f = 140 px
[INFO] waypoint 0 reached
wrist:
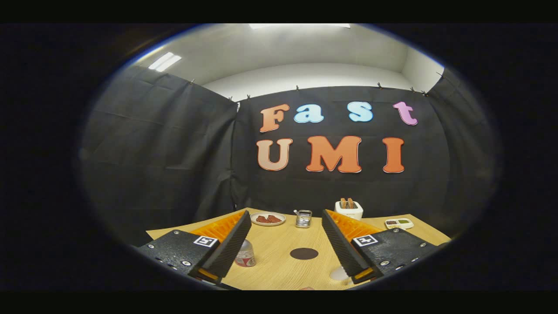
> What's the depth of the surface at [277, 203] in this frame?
115.1 centimeters
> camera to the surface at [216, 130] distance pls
124.1 centimeters
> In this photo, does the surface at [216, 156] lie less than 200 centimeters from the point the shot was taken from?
yes
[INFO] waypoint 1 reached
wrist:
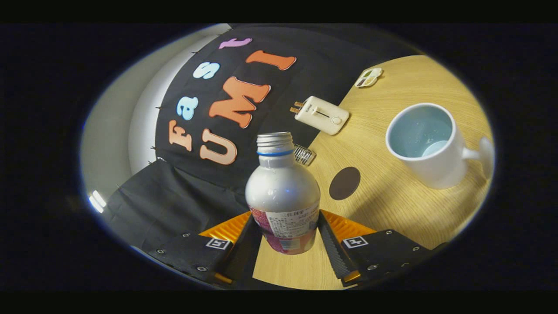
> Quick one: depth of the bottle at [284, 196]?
9.7 centimeters
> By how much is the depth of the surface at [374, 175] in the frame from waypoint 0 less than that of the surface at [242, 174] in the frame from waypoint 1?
40.9 centimeters
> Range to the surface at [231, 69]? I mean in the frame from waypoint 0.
137.5 centimeters
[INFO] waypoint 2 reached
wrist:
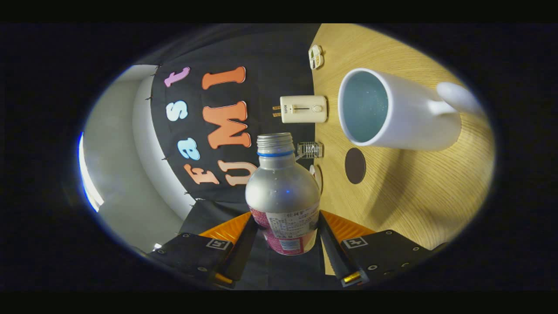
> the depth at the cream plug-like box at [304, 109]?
47.0 centimeters
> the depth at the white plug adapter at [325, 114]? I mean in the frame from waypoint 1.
46.2 centimeters
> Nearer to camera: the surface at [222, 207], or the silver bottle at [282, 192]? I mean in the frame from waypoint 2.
the silver bottle at [282, 192]
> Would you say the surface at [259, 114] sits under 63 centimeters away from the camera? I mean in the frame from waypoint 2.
no
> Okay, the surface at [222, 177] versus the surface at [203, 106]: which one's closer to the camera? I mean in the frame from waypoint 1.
the surface at [203, 106]
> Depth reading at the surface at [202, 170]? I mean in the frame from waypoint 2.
108.6 centimeters
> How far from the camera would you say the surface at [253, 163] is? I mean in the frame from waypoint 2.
106.9 centimeters
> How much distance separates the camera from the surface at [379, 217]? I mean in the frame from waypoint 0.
73.6 centimeters
